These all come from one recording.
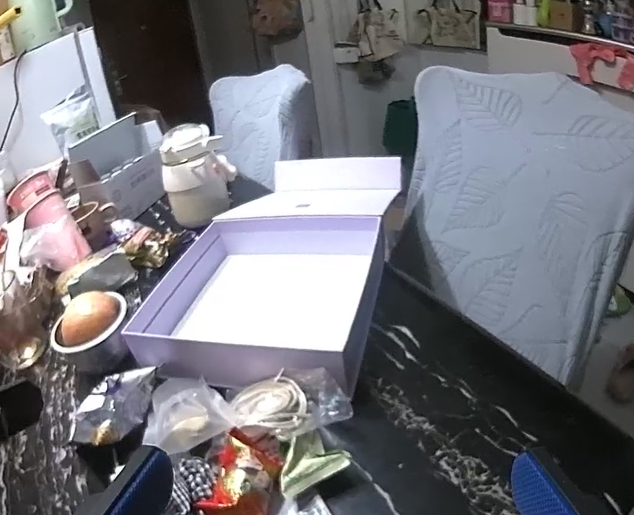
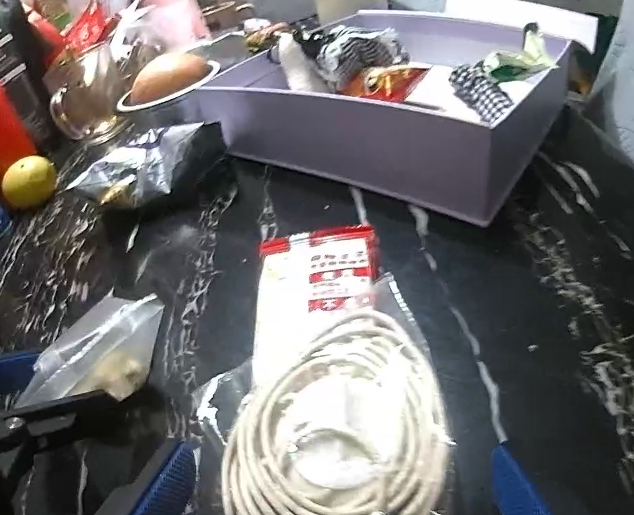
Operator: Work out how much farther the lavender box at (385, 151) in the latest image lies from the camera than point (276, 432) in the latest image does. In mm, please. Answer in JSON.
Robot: {"value_mm": 102}
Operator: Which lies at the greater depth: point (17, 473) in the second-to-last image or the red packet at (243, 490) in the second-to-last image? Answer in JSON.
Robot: {"value": "point (17, 473) in the second-to-last image"}
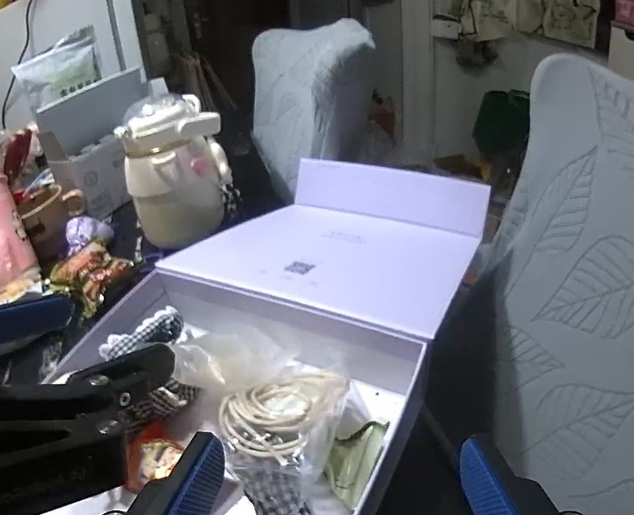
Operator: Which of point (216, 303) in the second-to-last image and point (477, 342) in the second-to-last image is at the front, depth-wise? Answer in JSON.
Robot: {"value": "point (477, 342) in the second-to-last image"}
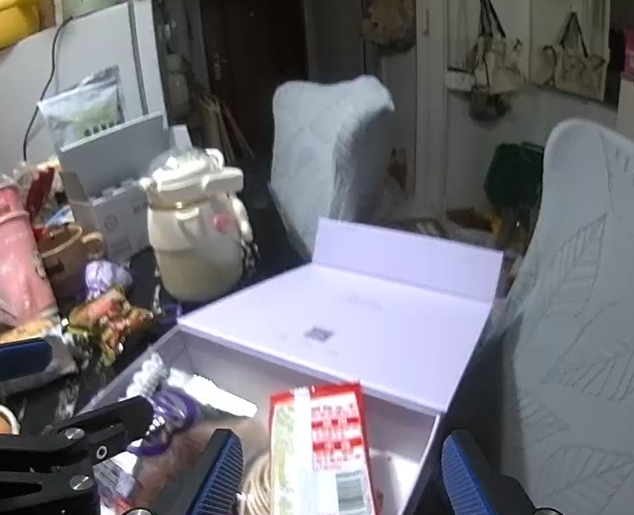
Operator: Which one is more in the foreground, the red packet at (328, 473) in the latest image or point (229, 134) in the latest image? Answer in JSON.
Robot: {"value": "red packet at (328, 473) in the latest image"}
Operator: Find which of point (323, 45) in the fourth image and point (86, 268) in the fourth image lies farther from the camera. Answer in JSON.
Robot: {"value": "point (323, 45) in the fourth image"}
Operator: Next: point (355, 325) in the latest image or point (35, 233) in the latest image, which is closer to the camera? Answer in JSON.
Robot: {"value": "point (355, 325) in the latest image"}
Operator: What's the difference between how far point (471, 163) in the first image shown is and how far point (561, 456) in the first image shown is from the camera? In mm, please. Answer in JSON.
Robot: {"value_mm": 384}
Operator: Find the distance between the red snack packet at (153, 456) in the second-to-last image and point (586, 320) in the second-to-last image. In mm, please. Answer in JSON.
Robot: {"value_mm": 391}
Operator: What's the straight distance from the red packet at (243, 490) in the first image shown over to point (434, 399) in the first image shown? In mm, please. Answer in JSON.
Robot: {"value_mm": 174}
